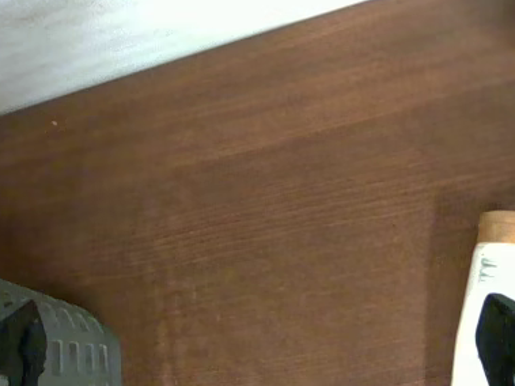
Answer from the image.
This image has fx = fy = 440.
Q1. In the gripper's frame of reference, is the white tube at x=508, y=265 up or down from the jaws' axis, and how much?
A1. 14.2cm down

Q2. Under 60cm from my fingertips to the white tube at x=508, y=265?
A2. Yes

